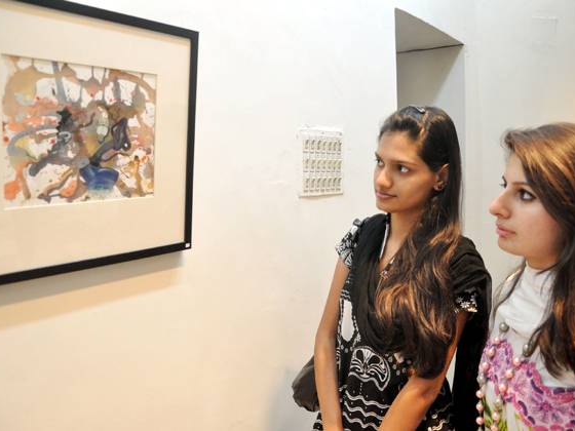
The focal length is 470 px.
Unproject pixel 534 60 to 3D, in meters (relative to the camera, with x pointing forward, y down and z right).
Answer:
(2.45, -0.81, 1.29)

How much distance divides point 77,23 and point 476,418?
109cm

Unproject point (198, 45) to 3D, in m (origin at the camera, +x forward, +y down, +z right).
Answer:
(1.08, -0.39, -0.21)

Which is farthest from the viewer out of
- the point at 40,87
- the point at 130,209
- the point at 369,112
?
the point at 369,112

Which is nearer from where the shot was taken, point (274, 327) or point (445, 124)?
point (445, 124)

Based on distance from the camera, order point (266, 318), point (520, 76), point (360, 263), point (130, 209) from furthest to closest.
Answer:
point (520, 76), point (266, 318), point (360, 263), point (130, 209)

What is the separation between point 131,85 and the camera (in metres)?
0.93

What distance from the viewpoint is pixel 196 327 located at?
1.13m

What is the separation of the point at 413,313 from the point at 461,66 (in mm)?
1929

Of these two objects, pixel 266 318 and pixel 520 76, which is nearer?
pixel 266 318

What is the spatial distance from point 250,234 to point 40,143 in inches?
23.4

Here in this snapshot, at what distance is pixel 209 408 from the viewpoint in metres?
1.18

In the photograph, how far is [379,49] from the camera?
176cm

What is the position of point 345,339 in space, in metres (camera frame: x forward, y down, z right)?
(1.24, 0.33, 0.15)

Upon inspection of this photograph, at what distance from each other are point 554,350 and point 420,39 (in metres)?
2.00

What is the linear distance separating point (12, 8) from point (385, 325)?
903 millimetres

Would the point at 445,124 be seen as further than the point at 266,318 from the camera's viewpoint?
No

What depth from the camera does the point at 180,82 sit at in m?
1.02

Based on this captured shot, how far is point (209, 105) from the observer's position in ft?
3.72

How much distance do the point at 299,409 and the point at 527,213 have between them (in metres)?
0.99

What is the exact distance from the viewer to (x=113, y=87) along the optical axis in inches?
35.3

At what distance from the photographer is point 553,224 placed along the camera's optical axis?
0.75 metres

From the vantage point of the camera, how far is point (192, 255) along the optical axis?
1.11m
